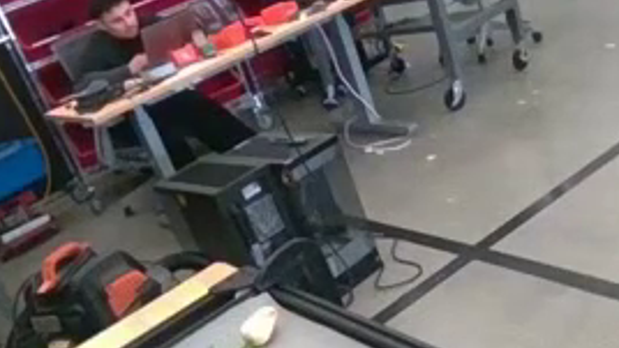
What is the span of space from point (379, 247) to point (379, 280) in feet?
0.774

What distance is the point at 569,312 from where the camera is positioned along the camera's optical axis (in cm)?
202.8

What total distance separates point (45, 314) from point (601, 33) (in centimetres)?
338.6

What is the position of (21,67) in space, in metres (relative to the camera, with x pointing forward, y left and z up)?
(4.154, 1.518, 0.551)

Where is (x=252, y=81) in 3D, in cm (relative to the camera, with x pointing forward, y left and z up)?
(413.9, 29.6, 48.7)

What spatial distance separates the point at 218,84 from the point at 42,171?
3.486 ft

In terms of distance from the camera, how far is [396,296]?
2445 millimetres

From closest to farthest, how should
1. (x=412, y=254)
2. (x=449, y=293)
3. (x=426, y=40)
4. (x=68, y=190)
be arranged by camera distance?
(x=449, y=293) → (x=412, y=254) → (x=68, y=190) → (x=426, y=40)

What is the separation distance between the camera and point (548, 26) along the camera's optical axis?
464.6cm

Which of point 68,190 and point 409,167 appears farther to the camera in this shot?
point 68,190

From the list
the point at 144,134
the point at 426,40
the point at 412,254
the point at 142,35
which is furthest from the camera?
the point at 426,40

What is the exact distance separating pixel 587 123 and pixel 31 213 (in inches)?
115.43

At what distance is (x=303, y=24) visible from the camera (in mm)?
3362

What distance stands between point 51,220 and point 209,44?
1425mm

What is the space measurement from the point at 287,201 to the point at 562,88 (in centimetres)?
179.7

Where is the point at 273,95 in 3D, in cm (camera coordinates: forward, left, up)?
(471.6, 21.0, 47.2)

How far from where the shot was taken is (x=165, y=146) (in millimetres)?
3513

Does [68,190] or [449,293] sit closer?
[449,293]

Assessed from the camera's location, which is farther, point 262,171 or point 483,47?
point 483,47

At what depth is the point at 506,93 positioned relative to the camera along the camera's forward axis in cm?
382.6

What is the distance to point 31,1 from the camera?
413.1 cm

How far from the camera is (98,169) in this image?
428.3 centimetres

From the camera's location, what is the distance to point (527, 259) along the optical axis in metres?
2.354
